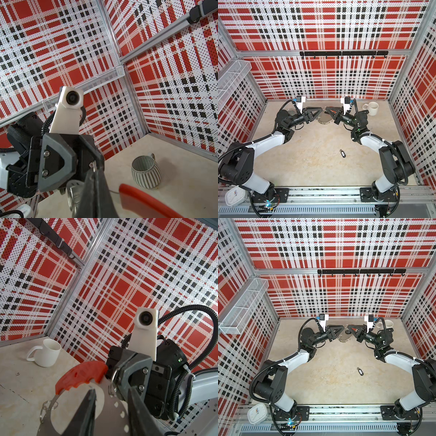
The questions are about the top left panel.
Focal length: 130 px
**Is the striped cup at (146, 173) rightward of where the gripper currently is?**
Yes

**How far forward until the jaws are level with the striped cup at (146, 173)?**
Around 23 cm forward.

